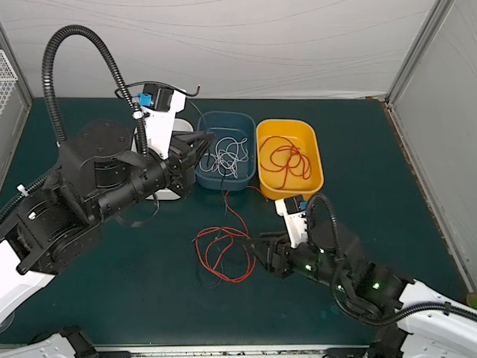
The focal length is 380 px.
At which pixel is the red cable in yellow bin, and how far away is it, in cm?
(277, 153), 109.7 cm
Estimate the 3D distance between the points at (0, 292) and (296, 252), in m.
0.489
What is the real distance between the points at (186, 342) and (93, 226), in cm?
50.7
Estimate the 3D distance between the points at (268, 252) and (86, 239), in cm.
40.6
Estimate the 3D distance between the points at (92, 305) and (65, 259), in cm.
51.8
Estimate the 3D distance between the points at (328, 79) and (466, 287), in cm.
65.9
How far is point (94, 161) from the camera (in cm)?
38.8
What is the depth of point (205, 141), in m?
0.563
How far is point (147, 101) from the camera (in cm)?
46.3
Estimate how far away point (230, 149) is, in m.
1.065
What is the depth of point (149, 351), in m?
0.783
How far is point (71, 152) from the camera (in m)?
0.391
